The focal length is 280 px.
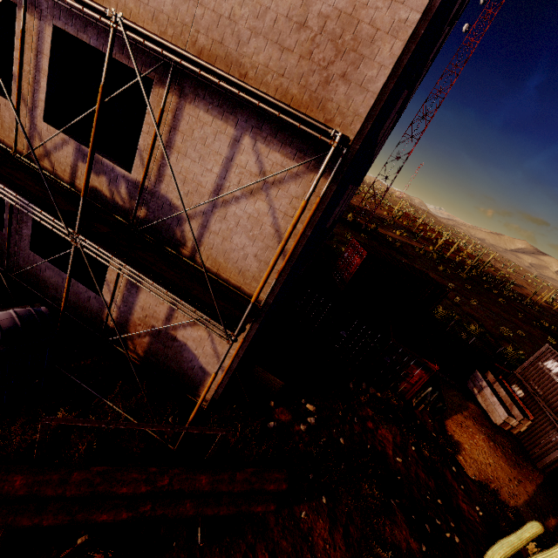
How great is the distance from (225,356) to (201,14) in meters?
6.85

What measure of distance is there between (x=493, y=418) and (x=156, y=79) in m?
21.8

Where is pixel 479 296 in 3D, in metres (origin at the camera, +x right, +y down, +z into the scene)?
(51.46, 4.37, 71.75)

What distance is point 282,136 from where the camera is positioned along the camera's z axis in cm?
579

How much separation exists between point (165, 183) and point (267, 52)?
3597 millimetres

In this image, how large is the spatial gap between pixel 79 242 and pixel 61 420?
347 centimetres

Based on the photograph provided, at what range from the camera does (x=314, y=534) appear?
7254 mm

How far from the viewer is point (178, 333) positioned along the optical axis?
820 centimetres

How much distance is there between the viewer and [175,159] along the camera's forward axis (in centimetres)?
662

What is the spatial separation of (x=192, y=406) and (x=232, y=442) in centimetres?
164

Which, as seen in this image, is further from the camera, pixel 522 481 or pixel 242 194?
pixel 522 481

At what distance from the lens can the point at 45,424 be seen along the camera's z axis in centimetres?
522

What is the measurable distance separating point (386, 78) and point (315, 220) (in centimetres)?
283

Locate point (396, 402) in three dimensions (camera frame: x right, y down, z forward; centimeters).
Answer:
(562, 592, 1338)

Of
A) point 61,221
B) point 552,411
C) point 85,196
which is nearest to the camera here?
point 85,196

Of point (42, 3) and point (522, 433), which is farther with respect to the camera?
point (522, 433)

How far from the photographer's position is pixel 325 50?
5.14 meters

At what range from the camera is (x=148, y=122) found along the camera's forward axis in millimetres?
6531

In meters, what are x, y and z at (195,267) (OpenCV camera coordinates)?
(-2.19, -0.31, 7.35)

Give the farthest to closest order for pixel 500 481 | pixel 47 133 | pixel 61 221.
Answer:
pixel 500 481
pixel 47 133
pixel 61 221

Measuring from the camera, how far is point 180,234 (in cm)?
719

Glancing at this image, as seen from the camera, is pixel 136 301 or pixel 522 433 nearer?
pixel 136 301

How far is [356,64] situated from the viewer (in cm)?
508
